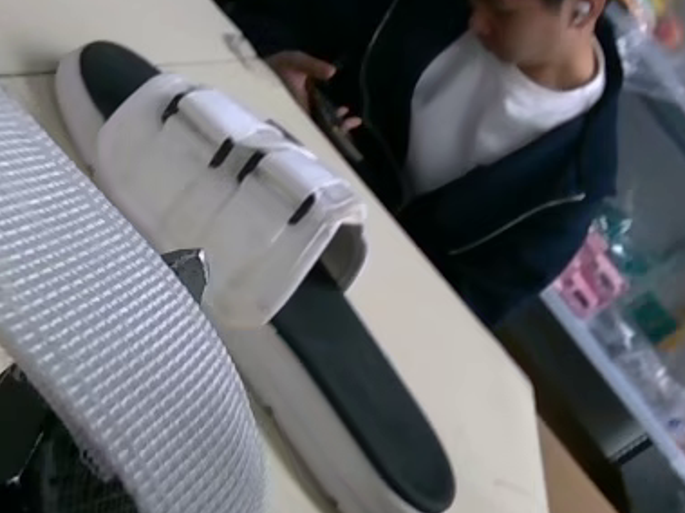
How far into the scene is the point at pixel (494, 94), counting from the camera, in cm?
~90 centimeters
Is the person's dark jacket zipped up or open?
The dark jacket is open, showing a white shirt underneath.
Which has the larger distance to the camera, the spot at pixel (510, 154) or the spot at pixel (297, 423)?
The spot at pixel (510, 154)
What's the range from the camera to the strap at pixel (42, 275), in cm?
~6 centimeters
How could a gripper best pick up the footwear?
Grip it gently by the wide upper band.
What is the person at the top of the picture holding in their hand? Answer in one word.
Phone
Which is closest to the camera between the spot at pixel (221, 246) and the spot at pixel (575, 35)?
The spot at pixel (221, 246)
